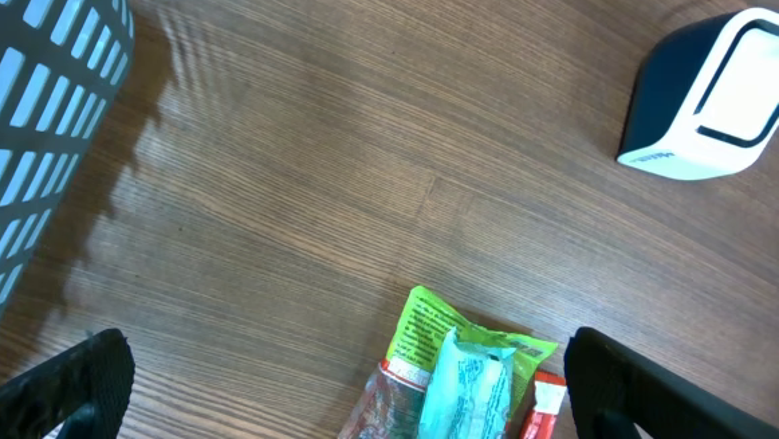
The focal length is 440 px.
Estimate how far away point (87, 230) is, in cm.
30.8
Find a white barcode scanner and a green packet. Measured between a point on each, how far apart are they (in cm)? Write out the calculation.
White barcode scanner: at (703, 117), depth: about 32.3 cm
Green packet: at (428, 316), depth: about 33.6 cm
Difference in the image plane: about 25.4 cm
Depth difference = 33.6 - 32.3 = 1.3 cm
Total distance = sqrt(difference in the image plane^2 + depth difference^2) = sqrt(25.4^2 + 1.3^2) = 25.4 cm
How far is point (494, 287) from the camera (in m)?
0.370
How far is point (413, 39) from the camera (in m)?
0.348
